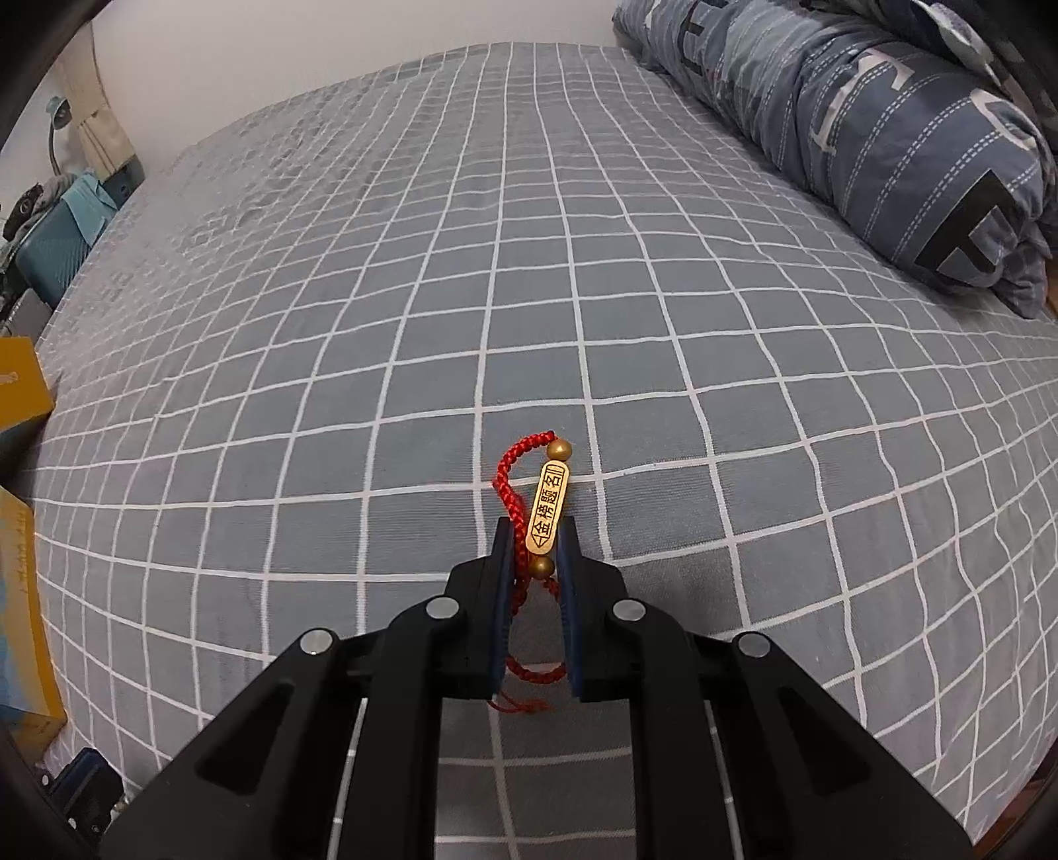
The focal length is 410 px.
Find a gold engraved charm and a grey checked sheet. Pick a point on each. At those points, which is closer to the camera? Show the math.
Gold engraved charm: at (545, 512), depth ≈ 11.8 cm
Grey checked sheet: at (299, 353), depth ≈ 21.4 cm
Depths: 11.8 < 21.4
Answer: gold engraved charm
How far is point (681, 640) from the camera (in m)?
0.07
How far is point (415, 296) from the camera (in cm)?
23.5
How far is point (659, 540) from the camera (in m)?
0.15
